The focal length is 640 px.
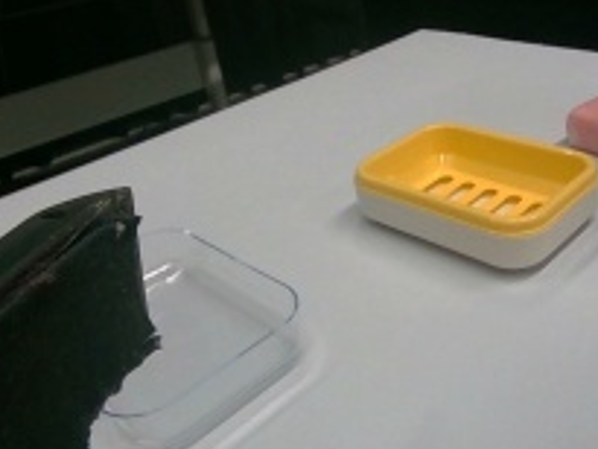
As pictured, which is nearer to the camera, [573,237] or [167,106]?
[573,237]

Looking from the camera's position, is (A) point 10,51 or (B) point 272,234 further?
(A) point 10,51

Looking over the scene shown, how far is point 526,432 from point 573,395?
0.03m

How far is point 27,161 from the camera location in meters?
1.96

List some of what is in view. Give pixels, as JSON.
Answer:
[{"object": "yellow soap dish", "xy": [476, 190]}]

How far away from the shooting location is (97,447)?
28.3cm

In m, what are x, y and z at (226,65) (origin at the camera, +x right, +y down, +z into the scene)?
(-0.233, -0.524, 2.113)

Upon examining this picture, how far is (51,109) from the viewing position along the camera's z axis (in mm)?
1885

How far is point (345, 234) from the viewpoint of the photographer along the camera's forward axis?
1.286 ft

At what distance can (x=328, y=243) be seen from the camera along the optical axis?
38.7cm

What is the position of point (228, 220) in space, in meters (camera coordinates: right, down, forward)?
(-0.045, -0.003, 0.436)

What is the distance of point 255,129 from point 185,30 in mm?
1591

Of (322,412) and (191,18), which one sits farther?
(191,18)

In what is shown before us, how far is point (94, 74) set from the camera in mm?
1915

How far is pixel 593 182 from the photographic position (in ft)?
1.08

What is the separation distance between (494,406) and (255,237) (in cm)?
19.9

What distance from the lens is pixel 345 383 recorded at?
0.28m

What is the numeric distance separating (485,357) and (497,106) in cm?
30.8
